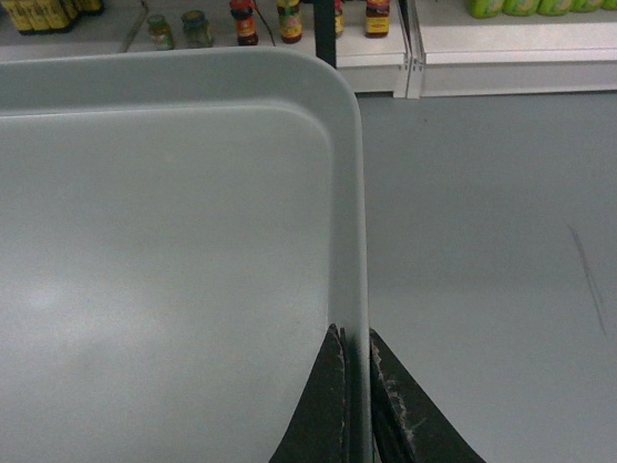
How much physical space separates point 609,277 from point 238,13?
122.2cm

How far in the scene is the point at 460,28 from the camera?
138.6cm

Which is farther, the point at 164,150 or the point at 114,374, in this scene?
the point at 164,150

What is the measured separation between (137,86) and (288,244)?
77 millimetres

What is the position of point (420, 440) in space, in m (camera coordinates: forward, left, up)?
(0.066, -0.017, -0.032)

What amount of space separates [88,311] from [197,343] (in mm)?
31

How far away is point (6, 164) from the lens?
0.144 meters

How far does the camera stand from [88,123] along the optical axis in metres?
0.152

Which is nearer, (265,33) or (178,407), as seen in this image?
(178,407)

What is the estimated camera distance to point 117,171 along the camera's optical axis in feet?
0.460

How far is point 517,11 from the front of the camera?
1.393 meters

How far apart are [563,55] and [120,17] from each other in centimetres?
146.9

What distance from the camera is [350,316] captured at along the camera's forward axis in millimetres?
88

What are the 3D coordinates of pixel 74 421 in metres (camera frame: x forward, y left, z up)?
(0.099, 0.053, -0.043)

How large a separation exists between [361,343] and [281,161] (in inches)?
2.72

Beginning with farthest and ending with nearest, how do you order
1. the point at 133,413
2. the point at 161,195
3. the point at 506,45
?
the point at 506,45, the point at 161,195, the point at 133,413

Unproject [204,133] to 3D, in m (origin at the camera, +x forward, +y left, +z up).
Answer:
(0.146, 0.034, 0.032)

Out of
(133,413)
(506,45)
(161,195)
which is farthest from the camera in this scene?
(506,45)

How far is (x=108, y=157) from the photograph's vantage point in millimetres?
143

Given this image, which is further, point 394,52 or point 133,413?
point 394,52

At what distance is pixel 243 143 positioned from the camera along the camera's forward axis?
0.143m

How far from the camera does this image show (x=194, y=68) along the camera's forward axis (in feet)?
0.464

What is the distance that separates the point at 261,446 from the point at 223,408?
1.2 cm
